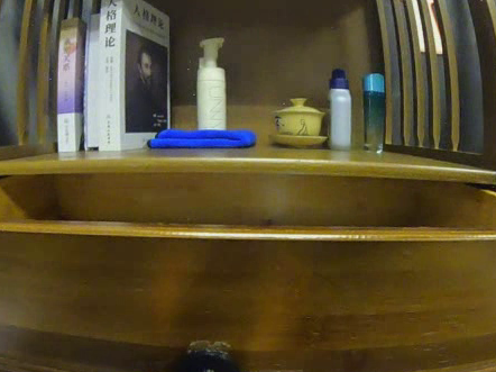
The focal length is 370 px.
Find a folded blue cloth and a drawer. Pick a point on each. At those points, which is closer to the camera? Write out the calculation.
Folded blue cloth: at (201, 138), depth ≈ 48.9 cm
Drawer: at (233, 296), depth ≈ 13.4 cm
Compare the depths: 13.4 < 48.9
Answer: drawer
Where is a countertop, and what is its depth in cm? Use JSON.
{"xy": [242, 162], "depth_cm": 29.3}
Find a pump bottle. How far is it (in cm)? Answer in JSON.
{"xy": [210, 87], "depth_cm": 52.0}
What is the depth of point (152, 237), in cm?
13.1
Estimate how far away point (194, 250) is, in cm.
13.1
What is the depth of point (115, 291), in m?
0.141
